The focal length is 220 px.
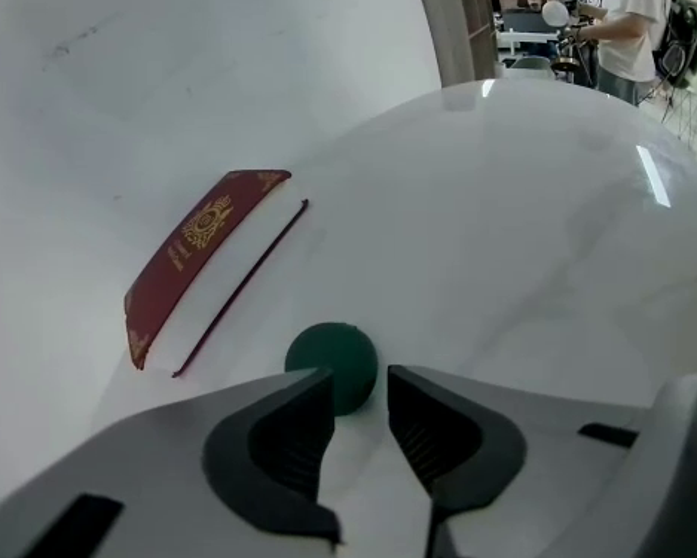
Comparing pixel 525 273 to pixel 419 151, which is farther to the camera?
pixel 419 151

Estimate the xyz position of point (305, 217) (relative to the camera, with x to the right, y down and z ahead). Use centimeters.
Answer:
(-4.3, -6.0, 21.4)

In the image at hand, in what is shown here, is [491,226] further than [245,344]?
No

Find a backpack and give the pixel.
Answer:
(682,40)

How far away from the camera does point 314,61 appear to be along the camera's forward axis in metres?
0.293

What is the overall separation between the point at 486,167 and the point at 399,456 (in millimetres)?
222

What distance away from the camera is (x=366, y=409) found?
0.372 feet

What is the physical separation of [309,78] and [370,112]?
0.181 metres

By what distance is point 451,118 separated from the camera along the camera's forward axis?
22.3cm

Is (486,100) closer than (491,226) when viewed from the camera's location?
No

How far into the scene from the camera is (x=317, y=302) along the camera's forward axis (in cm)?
16.0

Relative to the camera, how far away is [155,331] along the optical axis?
0.146 meters

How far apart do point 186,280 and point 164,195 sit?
0.157m

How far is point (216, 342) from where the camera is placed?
176 millimetres

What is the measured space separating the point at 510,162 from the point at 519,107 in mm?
137

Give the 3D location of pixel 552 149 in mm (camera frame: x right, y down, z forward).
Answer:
(195, -121, 147)

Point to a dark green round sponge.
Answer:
(333, 360)

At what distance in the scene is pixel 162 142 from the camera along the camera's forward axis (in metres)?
0.198

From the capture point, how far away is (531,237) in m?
0.123
